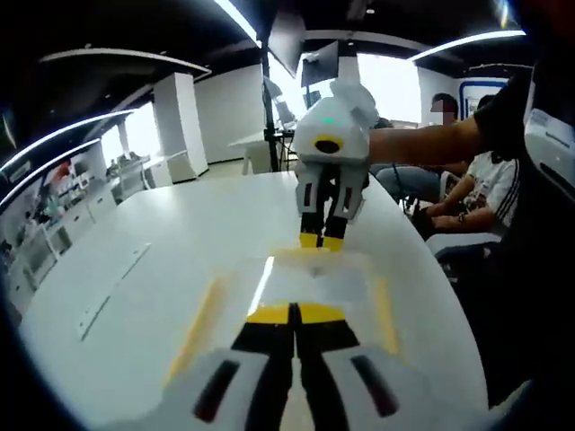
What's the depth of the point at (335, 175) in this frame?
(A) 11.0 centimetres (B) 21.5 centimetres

(B) 21.5 centimetres

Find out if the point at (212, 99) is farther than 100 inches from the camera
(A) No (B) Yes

(B) Yes

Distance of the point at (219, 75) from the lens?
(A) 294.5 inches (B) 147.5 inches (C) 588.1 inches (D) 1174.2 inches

(B) 147.5 inches

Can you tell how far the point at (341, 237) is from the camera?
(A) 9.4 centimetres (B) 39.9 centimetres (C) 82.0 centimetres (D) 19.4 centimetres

(D) 19.4 centimetres

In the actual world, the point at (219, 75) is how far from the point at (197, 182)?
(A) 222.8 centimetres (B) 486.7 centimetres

(B) 486.7 centimetres

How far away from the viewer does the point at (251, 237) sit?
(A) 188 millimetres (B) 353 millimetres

(B) 353 millimetres

